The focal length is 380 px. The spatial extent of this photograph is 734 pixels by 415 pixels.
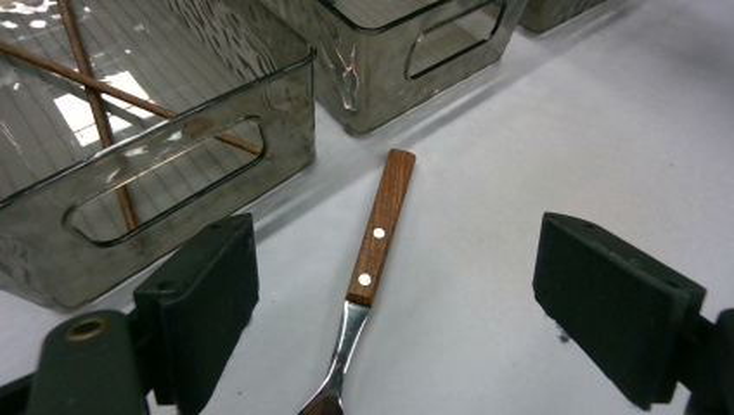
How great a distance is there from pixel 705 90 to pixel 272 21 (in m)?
0.34

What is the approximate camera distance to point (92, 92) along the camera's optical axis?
23.4cm

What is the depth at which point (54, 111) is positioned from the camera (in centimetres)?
22.9

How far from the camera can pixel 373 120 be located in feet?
0.76

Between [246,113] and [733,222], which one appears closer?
[246,113]

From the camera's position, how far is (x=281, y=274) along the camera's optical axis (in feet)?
0.62

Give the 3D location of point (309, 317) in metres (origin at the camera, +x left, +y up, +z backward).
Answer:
(0.028, -0.052, -0.180)

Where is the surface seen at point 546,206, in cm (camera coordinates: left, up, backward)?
(-10.8, 0.1, -22.5)

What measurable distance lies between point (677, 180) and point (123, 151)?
0.31 m

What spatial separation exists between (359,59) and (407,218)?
0.09 metres

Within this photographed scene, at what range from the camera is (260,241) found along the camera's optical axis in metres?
0.20

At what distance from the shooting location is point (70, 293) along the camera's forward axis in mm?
160

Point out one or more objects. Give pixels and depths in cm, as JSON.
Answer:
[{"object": "white bench", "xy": [537, 137], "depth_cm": 25.4}]

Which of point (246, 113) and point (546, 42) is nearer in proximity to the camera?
point (246, 113)

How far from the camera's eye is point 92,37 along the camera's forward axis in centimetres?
26.7

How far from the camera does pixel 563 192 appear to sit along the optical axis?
0.23 metres

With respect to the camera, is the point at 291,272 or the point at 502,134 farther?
the point at 502,134

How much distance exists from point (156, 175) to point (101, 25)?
155mm
